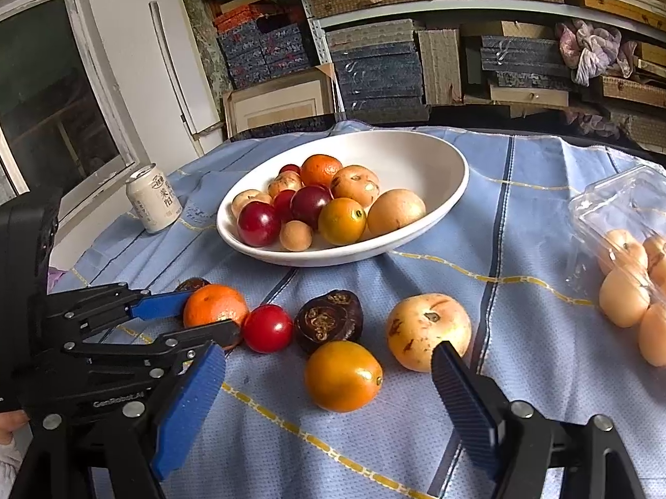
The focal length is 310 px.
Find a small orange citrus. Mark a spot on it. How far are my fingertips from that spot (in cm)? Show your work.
Where the fingertips would meet: at (329, 350), depth ~ 12.9 cm
Small orange citrus: at (343, 375), depth ~ 14.3 cm
Ahead = object depth - fingertip depth = 14.3 - 12.9 = 1.4 cm
Right of the fingertips ~ 0.7 cm
Down from the fingertips ~ 1.7 cm
Total distance = sqrt(ahead**2 + right**2 + down**2) = sqrt(1.4**2 + 0.7**2 + 1.7**2) = 2.3 cm
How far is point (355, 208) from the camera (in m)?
0.237
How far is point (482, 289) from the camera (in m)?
0.196
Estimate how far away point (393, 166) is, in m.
0.352
